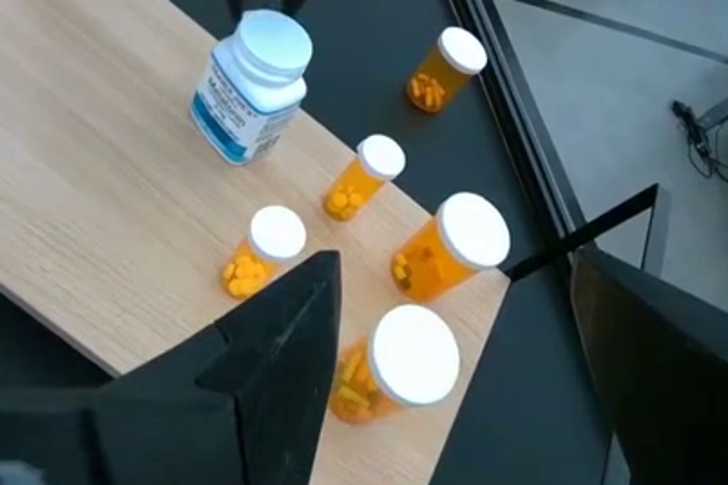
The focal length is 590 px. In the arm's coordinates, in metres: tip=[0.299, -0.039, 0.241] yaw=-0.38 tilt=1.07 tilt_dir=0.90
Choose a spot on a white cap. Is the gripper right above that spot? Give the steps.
White cap: pixel (415, 355)
Spot straight below the gripper: (200, 462)
Offset right in the picture ~ 0.072 m
Offset up in the picture ~ 0.040 m
Picture right, in the arm's axes = (cos(yaw), sin(yaw)) = (cos(-0.38), sin(-0.38)) = (0.929, -0.371)
Picture up, in the arm's axes = (-sin(yaw), cos(yaw)) = (0.371, 0.929)
Move = offset right * picture right + offset up * picture up = 0.072 * (0.929, -0.371) + 0.040 * (0.371, 0.929) = (0.082, 0.010) m
Goal = tip + move = (0.299, -0.039) + (0.082, 0.010) = (0.381, -0.029) m
Distance to move = sqrt(0.082**2 + 0.010**2) = 0.083 m
Lined up (within 0.02 m)? 0.083 >= 0.02, so no
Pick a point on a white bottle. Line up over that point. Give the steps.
White bottle: pixel (249, 89)
Spot straight below the gripper: (200, 462)
Offset right in the picture ~ -0.024 m, after correcting for the viewing angle (in raw pixels, the point is right of the landing spot)
Offset up in the picture ~ 0.159 m
Picture right, in the arm's axes = (cos(yaw), sin(yaw)) = (cos(-0.38), sin(-0.38)) = (0.929, -0.371)
Picture up, in the arm's axes = (-sin(yaw), cos(yaw)) = (0.371, 0.929)
Move = offset right * picture right + offset up * picture up = -0.024 * (0.929, -0.371) + 0.159 * (0.371, 0.929) = (0.037, 0.157) m
Goal = tip + move = (0.299, -0.039) + (0.037, 0.157) = (0.336, 0.118) m
Distance to move = sqrt(0.037**2 + 0.157**2) = 0.161 m
Lined up to begin with (within 0.02 m)? 0.161 >= 0.02, so no
